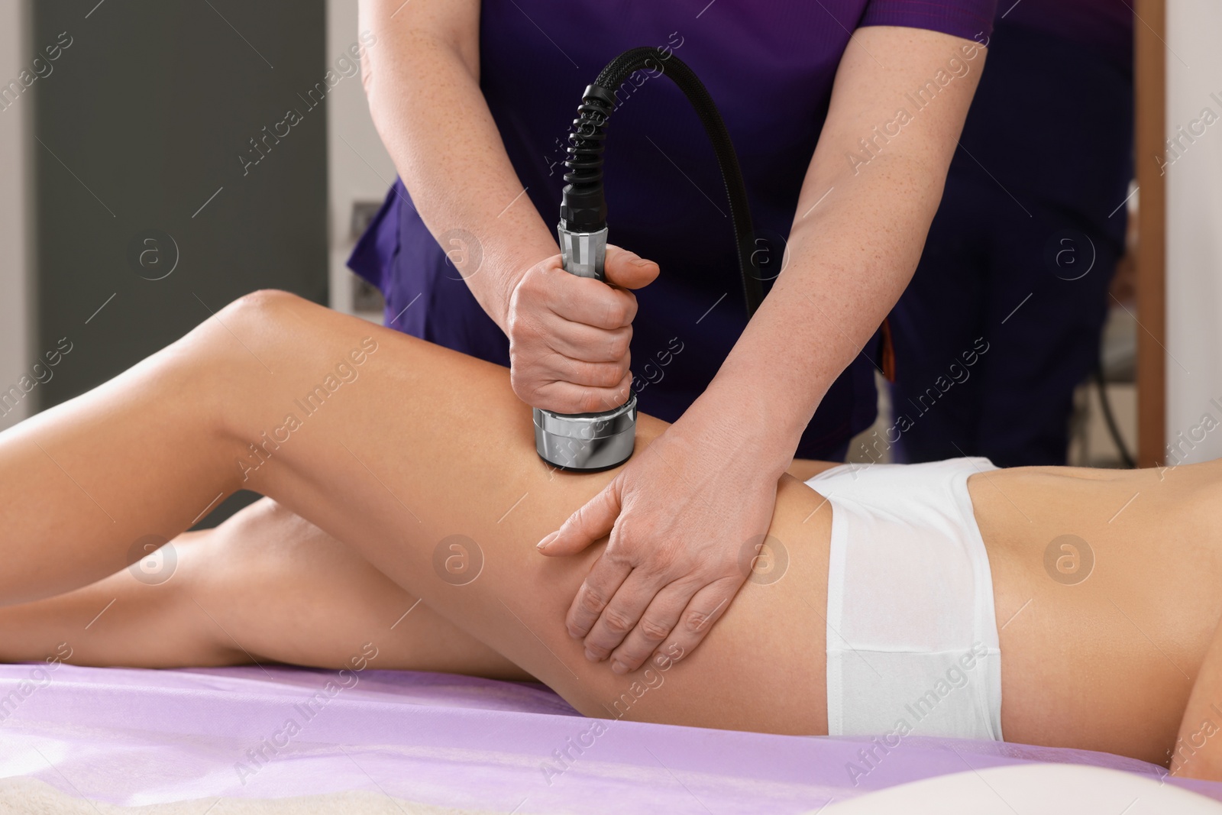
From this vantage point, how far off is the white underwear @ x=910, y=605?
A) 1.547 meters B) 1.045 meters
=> B) 1.045 meters
